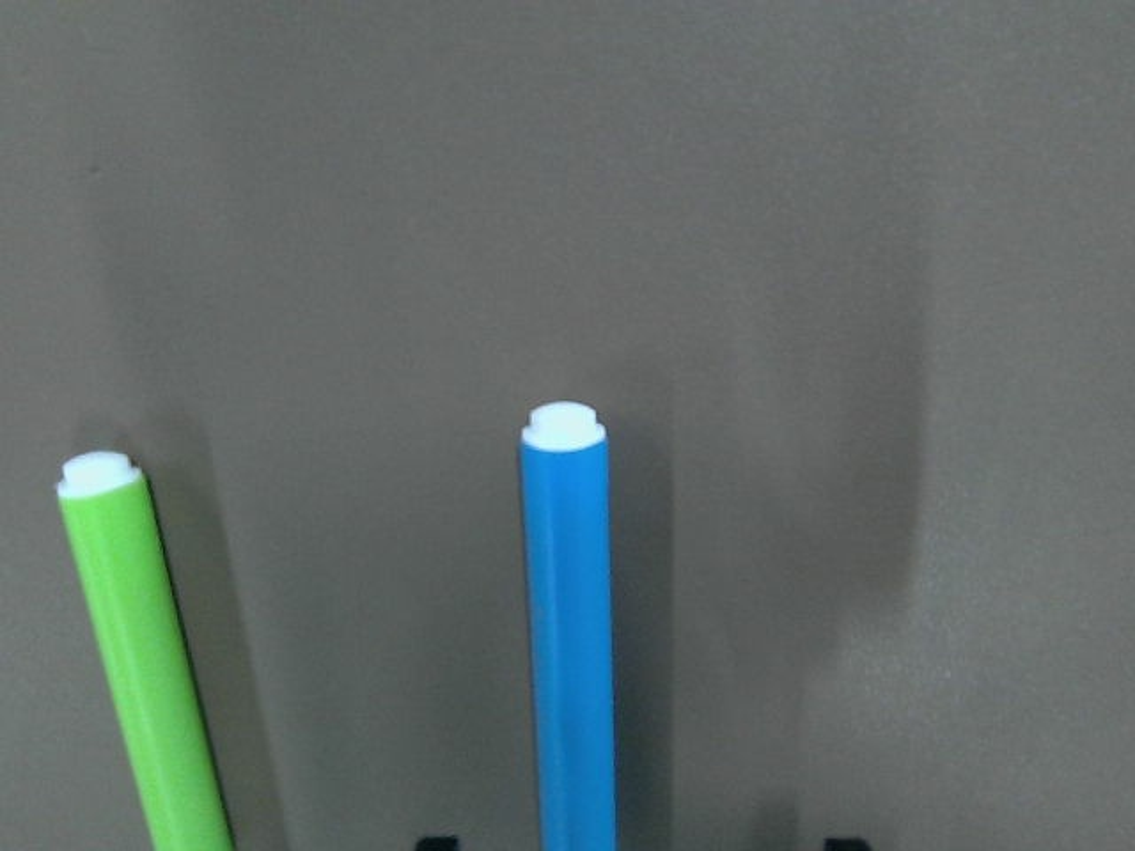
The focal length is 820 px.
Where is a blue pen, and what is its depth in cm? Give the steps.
Position in the image: (564, 438)
Endpoints: (530, 627), (608, 625)
Size in the image = √((608 − 530)² + (627 − 625)²) = 78 px
Actual size ≈ 1.5 cm
Depth = focal length × actual size ÷ size in the image = 820 × 1.5 ÷ 78 = 15.8 cm
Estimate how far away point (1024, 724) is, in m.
0.16
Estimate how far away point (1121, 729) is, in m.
0.16
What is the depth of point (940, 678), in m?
0.16
